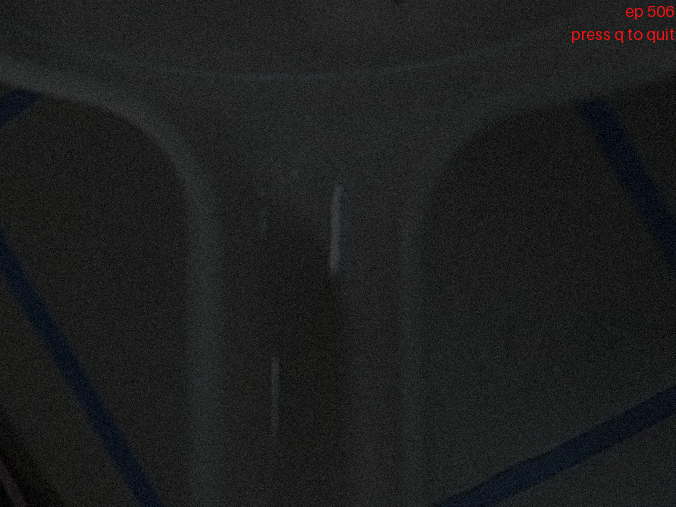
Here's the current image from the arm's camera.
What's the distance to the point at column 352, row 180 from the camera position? around 159 mm
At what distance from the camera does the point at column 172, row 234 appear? around 475 mm
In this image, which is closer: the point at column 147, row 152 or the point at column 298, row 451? the point at column 298, row 451
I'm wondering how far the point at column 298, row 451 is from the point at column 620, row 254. around 321 mm
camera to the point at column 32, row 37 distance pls around 196 mm
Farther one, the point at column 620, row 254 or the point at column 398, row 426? the point at column 620, row 254
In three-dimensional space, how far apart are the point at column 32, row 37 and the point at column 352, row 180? around 69 mm
